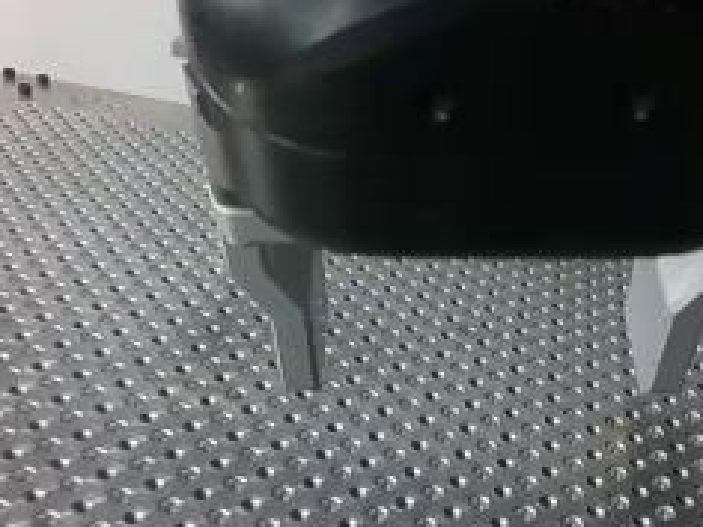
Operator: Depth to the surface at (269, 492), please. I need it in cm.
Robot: I'd estimate 36.9 cm.
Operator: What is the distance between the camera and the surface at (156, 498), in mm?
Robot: Its depth is about 360 mm.
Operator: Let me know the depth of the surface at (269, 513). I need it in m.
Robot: Its depth is about 0.358 m.
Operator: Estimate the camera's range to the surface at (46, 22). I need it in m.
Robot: It's about 1.267 m away.
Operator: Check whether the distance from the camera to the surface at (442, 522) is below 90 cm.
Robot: Yes.
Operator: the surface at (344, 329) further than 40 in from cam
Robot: No.
